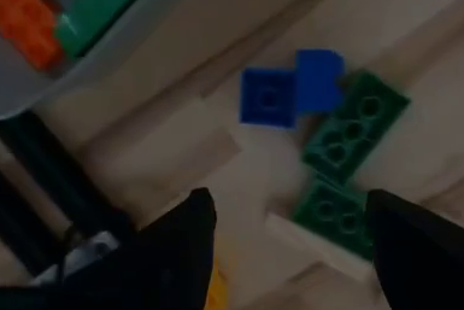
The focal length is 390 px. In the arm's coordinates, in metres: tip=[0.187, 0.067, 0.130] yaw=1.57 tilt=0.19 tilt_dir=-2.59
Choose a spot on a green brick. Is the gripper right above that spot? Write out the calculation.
Green brick: pixel (348, 134)
Going straight down, the gripper lands at: (298, 131)
Error right in the image ≈ 0.028 m
Error up in the image ≈ 0.002 m
Image right, in the arm's axes = (cos(yaw), sin(yaw)) = (cos(1.57), sin(1.57)) = (0.001, 1.000)
Image up, in the arm's axes = (-sin(yaw), cos(yaw)) = (-1.000, 0.001)
Move = error right × image right + error up × image up = 0.028 × (0.001, 1.000) + 0.002 × (-1.000, 0.001) = (-0.002, 0.028) m
Goal = tip + move = (0.187, 0.067) + (-0.002, 0.028) = (0.185, 0.095) m
Distance to move = √((-0.002)² + 0.028²) = 0.028 m
Lined up (within 0.02 m)? 0.028 ≥ 0.02, so no
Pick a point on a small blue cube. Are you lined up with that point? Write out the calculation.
Small blue cube: pixel (269, 85)
Going straight down, the gripper lands at: (298, 131)
Error right in the image ≈ -0.017 m
Error up in the image ≈ 0.030 m
Image right, in the arm's axes = (cos(yaw), sin(yaw)) = (cos(1.57), sin(1.57)) = (0.001, 1.000)
Image up, in the arm's axes = (-sin(yaw), cos(yaw)) = (-1.000, 0.001)
Move = error right × image right + error up × image up = -0.017 × (0.001, 1.000) + 0.030 × (-1.000, 0.001) = (-0.030, -0.017) m
Goal = tip + move = (0.187, 0.067) + (-0.030, -0.017) = (0.157, 0.050) m
Distance to move = √((-0.030)² + (-0.017)²) = 0.034 m
Lined up (within 0.02 m)? 0.034 ≥ 0.02, so no
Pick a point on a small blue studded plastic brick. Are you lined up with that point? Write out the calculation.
Small blue studded plastic brick: pixel (319, 64)
Going straight down, the gripper lands at: (298, 131)
Error right in the image ≈ 0.010 m
Error up in the image ≈ 0.041 m
Image right, in the arm's axes = (cos(yaw), sin(yaw)) = (cos(1.57), sin(1.57)) = (0.001, 1.000)
Image up, in the arm's axes = (-sin(yaw), cos(yaw)) = (-1.000, 0.001)
Move = error right × image right + error up × image up = 0.010 × (0.001, 1.000) + 0.041 × (-1.000, 0.001) = (-0.041, 0.010) m
Goal = tip + move = (0.187, 0.067) + (-0.041, 0.010) = (0.146, 0.077) m
Distance to move = √((-0.041)² + 0.010²) = 0.042 m
Lined up (within 0.02 m)? 0.042 ≥ 0.02, so no
